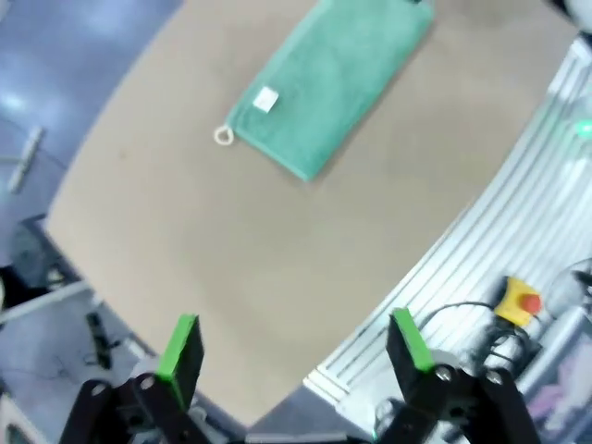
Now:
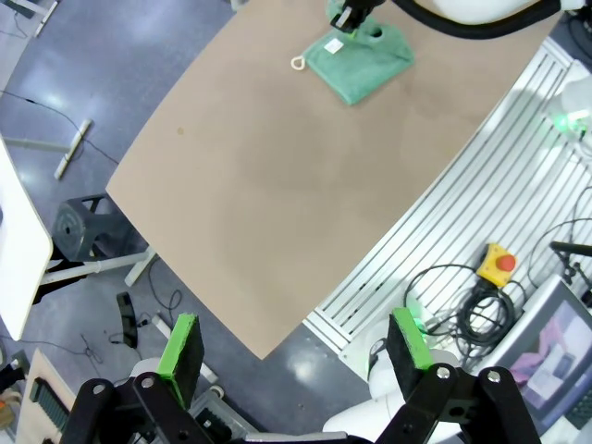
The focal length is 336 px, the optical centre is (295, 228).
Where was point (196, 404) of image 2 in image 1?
hidden
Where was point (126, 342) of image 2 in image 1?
[100, 363]
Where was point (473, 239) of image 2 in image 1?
[489, 271]
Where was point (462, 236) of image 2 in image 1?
[477, 269]
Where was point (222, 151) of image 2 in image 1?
[179, 182]
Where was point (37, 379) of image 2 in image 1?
[9, 426]
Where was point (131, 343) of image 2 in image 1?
[105, 365]
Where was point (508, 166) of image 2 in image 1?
[529, 185]
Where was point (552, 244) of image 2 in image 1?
[574, 271]
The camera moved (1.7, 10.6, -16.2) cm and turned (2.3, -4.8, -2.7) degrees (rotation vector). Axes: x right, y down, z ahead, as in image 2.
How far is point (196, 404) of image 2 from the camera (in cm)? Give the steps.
In image 1: hidden, so can't triangulate
Estimated depth ~ 161.3 cm
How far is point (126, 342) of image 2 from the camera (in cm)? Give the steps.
In image 1: (100, 363)
Lens distortion: too large to triangulate
Estimated depth ~ 184.7 cm
